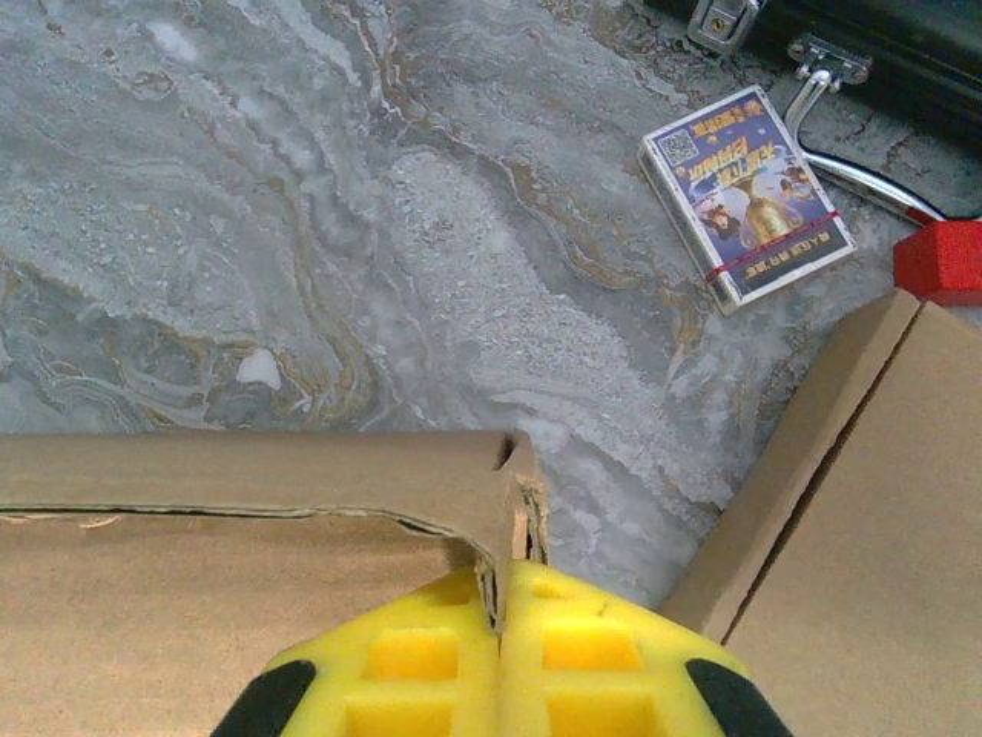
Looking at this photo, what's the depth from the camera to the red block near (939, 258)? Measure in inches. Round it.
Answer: Depth: 10 inches.
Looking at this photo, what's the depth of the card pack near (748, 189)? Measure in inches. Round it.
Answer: Depth: 10 inches.
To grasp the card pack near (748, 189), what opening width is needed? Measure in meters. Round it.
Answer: I'd say 0.06 meters.
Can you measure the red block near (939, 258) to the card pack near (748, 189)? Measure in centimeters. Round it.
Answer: Best guess: 8 centimeters.
